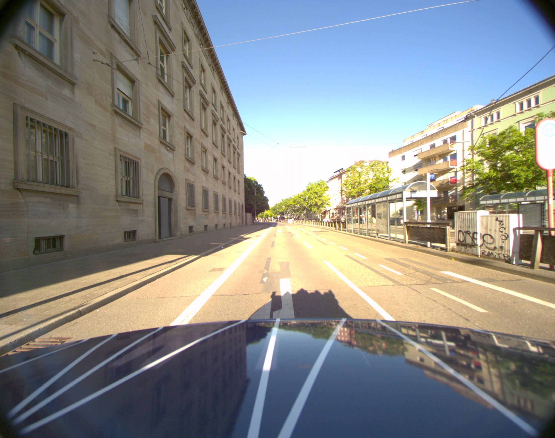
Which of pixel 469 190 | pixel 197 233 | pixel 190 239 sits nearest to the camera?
pixel 190 239

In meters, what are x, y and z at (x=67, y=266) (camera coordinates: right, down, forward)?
(-6.97, 1.51, 6.44)

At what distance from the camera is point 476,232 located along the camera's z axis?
19.9 feet

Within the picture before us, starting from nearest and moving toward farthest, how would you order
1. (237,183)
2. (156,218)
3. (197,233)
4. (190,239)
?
1. (156,218)
2. (190,239)
3. (197,233)
4. (237,183)

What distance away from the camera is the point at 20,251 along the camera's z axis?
18.3ft

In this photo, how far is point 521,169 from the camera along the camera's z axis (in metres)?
18.4

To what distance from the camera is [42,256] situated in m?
6.18

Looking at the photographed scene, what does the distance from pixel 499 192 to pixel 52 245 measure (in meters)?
37.1

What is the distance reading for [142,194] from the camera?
10.7 meters

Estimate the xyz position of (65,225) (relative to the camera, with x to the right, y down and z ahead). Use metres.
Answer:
(-7.40, 0.14, 6.78)

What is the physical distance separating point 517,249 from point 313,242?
863 centimetres

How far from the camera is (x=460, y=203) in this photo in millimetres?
29785

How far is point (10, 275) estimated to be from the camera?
17.5 feet

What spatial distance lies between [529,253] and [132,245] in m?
14.5

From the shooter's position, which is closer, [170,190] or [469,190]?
[170,190]

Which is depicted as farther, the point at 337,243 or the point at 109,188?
the point at 337,243

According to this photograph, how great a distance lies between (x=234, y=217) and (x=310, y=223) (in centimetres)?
1451

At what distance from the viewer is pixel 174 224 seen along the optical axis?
14083 mm

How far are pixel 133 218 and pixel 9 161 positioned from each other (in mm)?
4777

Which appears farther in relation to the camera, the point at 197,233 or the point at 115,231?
the point at 197,233

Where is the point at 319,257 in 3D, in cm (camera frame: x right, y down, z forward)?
(173, 152, 817)

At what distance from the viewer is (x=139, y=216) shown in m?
10.4

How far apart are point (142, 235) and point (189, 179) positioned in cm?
703
